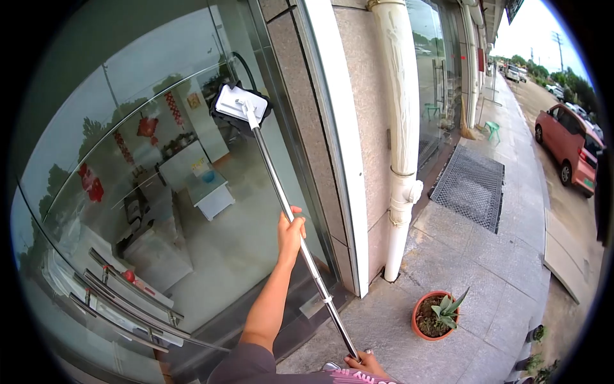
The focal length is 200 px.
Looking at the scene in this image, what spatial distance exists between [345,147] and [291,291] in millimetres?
1376

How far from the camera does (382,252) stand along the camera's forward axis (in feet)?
4.055

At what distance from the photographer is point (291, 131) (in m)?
0.686

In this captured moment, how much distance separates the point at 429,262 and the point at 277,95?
1.604 meters

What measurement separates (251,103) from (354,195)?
1.452ft

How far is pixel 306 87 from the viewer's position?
18.61 inches

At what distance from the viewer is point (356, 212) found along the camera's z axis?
71.6cm

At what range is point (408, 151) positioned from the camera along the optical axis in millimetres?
664

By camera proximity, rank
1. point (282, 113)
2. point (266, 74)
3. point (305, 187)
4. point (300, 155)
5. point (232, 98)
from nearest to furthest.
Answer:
point (232, 98) < point (266, 74) < point (282, 113) < point (300, 155) < point (305, 187)

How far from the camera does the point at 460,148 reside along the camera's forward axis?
221.7cm

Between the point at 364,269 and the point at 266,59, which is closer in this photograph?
the point at 266,59

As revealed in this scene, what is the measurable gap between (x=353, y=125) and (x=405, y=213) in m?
0.559

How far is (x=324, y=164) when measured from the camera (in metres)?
0.644

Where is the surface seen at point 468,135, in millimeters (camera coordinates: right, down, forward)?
(2570, -970, 2318)

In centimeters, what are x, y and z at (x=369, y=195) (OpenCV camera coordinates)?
(25.4, -0.1, 81.9)

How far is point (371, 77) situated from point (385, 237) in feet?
3.029

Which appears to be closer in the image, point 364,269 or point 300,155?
point 300,155

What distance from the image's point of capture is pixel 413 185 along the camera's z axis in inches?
29.26

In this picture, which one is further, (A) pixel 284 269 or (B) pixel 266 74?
(B) pixel 266 74

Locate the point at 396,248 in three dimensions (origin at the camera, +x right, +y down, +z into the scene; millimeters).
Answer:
(513, 313, 1065)

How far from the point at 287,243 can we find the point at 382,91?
603 mm

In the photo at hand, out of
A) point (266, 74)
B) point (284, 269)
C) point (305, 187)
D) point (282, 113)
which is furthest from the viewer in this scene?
point (305, 187)

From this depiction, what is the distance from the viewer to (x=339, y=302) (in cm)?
132.9
